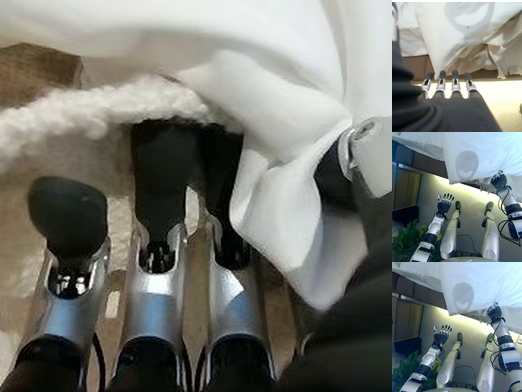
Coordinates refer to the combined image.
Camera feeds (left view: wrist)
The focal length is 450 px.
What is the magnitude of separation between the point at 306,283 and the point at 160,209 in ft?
0.116

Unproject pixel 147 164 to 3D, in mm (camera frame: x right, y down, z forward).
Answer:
(-11, -7, 99)

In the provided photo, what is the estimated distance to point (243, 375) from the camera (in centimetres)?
9.1

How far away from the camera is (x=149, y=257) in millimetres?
108

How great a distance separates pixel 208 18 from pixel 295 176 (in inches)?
1.50

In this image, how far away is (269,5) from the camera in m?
0.100

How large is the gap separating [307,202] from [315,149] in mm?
11

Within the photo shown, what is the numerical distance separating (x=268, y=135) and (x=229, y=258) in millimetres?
30

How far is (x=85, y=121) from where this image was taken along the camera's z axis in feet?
0.323

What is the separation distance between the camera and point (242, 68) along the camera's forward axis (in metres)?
0.096

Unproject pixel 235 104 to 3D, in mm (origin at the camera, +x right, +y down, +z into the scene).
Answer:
(9, -20, 96)

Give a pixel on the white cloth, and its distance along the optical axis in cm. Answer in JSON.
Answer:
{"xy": [277, 193], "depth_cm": 9.4}

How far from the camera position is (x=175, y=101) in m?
0.097

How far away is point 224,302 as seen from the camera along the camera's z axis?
4.03 inches

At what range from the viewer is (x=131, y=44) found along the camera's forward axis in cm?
9.8
